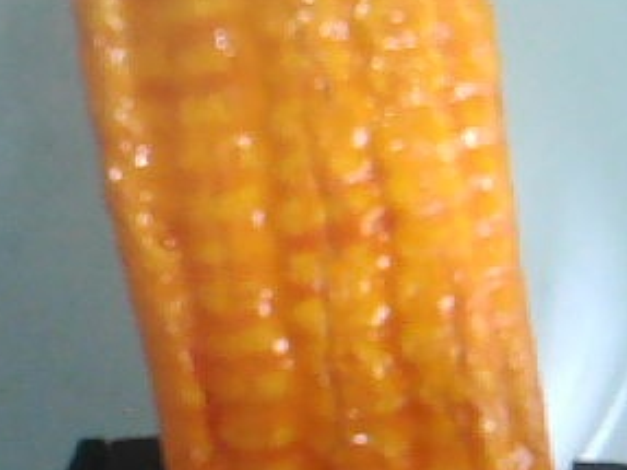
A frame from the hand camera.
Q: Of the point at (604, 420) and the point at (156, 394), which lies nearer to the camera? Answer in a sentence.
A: Of the point at (604, 420) and the point at (156, 394), the one in front from the camera's view is the point at (156, 394).
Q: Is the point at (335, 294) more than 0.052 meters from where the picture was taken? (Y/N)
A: Y
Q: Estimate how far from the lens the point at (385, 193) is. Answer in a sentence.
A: The point at (385, 193) lies at roughly 0.089 meters from the camera.
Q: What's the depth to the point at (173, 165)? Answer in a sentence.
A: The estimated depth of the point at (173, 165) from the camera is 0.090 meters.
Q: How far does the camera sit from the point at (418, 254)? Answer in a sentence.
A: The scene depth at the point at (418, 254) is 0.090 meters.
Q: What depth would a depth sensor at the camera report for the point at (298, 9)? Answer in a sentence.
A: From the viewpoint of this photo, the point at (298, 9) is 0.089 meters away.
